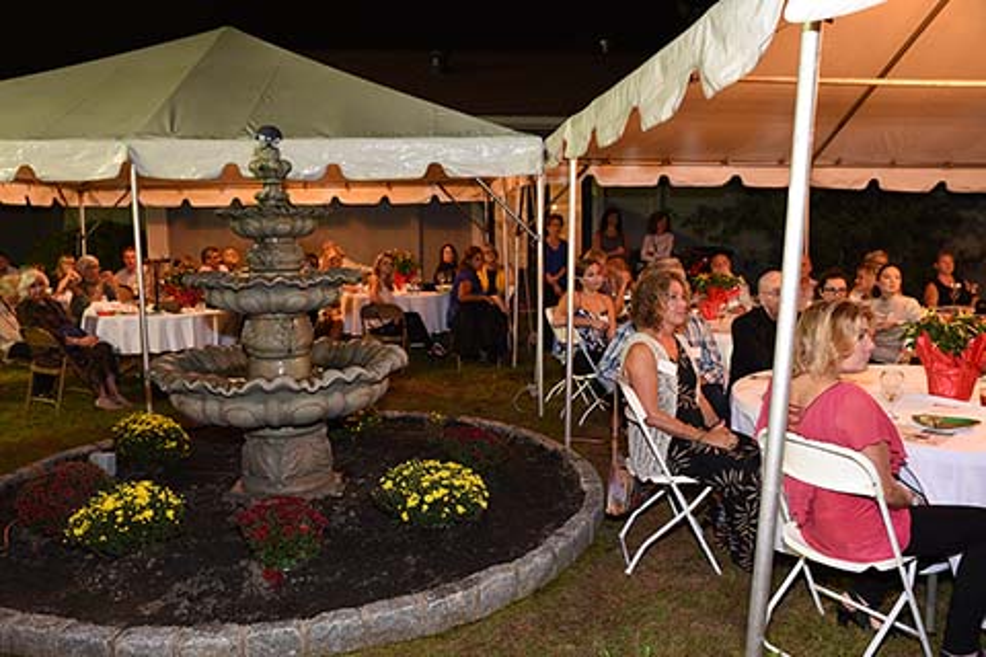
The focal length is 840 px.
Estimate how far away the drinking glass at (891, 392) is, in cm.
434.0
